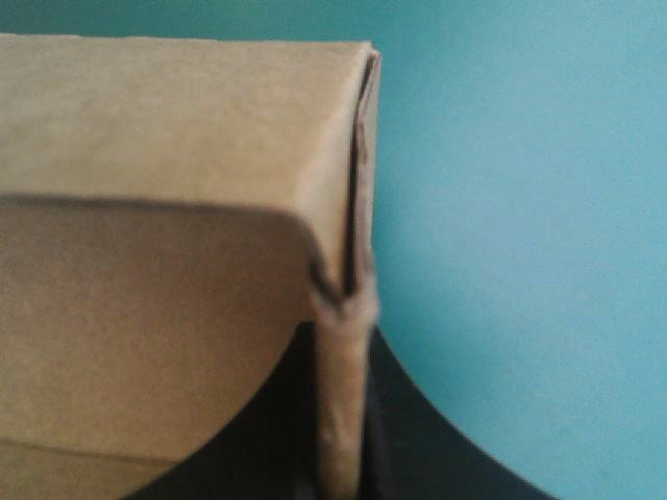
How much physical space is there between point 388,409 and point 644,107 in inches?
7.56

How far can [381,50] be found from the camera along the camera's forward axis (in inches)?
9.00

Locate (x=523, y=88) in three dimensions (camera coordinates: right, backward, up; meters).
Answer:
(0.081, -0.219, 0.058)

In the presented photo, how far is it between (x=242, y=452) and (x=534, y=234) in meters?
0.174

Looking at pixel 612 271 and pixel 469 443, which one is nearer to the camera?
pixel 469 443

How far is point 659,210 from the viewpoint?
0.682 ft

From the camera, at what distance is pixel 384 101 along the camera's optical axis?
0.226 m

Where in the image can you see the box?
[177, 135]

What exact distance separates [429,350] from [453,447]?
145 millimetres

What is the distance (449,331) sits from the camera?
8.40 inches

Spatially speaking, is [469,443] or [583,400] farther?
[583,400]

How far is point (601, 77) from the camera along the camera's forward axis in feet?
0.706

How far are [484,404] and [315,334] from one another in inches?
5.00

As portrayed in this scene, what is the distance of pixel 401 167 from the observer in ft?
0.730

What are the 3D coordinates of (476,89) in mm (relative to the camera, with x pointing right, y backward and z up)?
(62, -221, 59)

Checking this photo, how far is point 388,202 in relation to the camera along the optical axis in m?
0.222

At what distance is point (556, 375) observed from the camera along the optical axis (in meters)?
0.207
